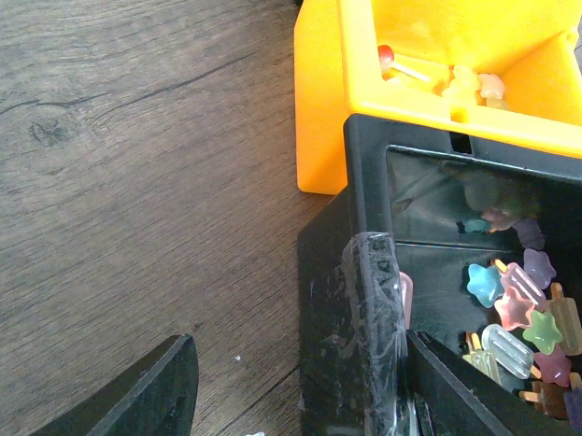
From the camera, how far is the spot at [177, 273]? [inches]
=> about 5.8in
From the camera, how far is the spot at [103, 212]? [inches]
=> about 5.8in
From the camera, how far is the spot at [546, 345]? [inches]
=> about 6.8in
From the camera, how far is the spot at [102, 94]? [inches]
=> about 6.4in
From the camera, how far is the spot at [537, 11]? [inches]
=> about 7.4in
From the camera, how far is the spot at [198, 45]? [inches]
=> about 7.4in
